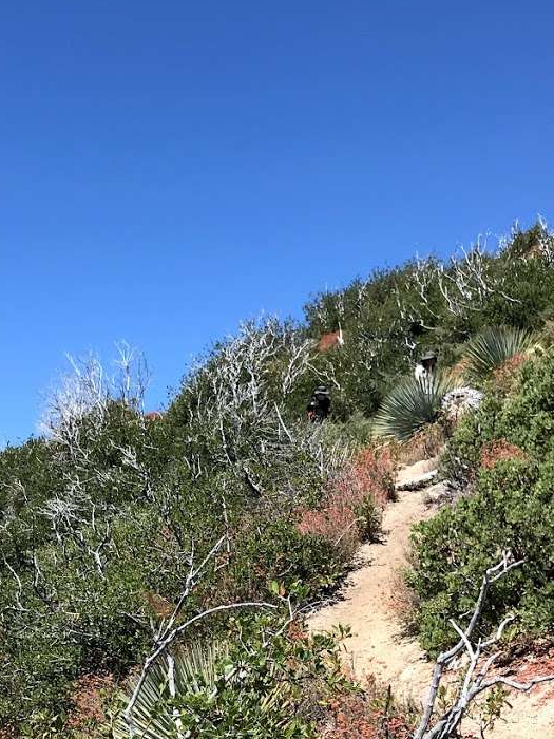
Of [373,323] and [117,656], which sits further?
[373,323]

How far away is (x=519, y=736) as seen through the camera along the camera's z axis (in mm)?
4900

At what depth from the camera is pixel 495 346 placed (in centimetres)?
1444

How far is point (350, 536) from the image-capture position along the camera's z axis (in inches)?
382

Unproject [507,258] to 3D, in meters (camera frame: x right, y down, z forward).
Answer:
(7.07, -3.26, 24.30)

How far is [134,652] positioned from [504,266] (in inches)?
652

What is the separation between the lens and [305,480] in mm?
11073

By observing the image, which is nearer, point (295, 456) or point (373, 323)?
point (295, 456)

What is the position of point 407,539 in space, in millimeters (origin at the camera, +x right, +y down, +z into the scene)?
(1786, 2329, 10021)

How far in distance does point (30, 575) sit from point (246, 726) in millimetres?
9340

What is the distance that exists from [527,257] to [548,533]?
56.9 feet

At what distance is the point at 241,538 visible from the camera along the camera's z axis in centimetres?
929

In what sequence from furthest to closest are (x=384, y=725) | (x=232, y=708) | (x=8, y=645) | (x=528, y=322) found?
(x=528, y=322), (x=8, y=645), (x=384, y=725), (x=232, y=708)

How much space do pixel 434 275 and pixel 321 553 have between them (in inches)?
656

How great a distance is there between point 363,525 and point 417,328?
1099 centimetres

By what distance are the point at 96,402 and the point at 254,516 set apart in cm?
918

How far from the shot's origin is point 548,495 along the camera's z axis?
6467 mm

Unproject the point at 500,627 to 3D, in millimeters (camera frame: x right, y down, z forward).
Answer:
(1484, 1704, 4777)

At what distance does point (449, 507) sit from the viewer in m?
7.92

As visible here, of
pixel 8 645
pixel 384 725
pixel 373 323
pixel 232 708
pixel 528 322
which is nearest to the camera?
pixel 232 708

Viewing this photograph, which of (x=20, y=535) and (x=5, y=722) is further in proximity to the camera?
(x=20, y=535)

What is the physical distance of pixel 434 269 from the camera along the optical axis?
25672 mm

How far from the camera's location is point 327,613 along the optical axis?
8344mm
